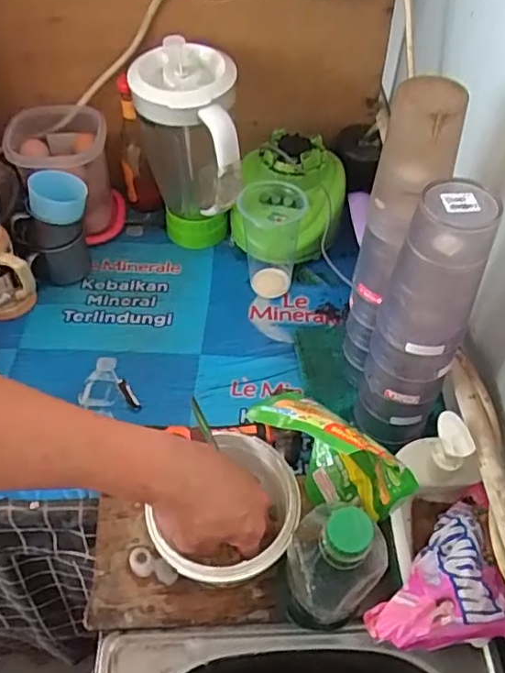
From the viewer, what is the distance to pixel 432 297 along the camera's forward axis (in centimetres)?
50.2

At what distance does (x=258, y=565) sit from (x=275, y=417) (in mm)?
126

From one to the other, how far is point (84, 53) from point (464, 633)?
88.6cm

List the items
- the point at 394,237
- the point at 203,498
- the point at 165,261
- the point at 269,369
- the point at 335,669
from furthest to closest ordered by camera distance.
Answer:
the point at 165,261, the point at 269,369, the point at 335,669, the point at 394,237, the point at 203,498

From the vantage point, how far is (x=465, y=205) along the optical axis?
46.4 cm

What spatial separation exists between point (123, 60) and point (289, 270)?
0.372 m

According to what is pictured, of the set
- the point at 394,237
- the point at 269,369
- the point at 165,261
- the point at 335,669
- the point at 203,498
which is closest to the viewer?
the point at 203,498

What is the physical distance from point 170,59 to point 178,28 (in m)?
0.066

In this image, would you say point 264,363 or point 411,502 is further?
point 264,363

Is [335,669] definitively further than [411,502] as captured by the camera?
Yes

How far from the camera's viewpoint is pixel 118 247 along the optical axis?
0.955 meters

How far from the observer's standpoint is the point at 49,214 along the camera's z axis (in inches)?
32.00

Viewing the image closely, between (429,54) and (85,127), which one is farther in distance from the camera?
(85,127)

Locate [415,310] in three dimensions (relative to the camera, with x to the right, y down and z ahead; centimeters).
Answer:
(14.4, -2.3, 51.8)

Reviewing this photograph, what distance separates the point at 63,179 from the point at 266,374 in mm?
378

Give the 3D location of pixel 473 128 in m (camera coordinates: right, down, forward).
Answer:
(0.231, -0.216, 0.625)

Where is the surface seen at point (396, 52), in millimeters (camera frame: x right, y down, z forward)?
(206, -404, 863)

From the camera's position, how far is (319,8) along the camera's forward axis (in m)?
0.793

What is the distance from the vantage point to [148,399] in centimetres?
75.7

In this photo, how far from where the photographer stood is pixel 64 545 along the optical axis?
0.681 metres

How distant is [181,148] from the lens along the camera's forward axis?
2.606 feet

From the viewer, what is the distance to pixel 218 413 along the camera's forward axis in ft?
2.413

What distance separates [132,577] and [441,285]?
16.39 inches
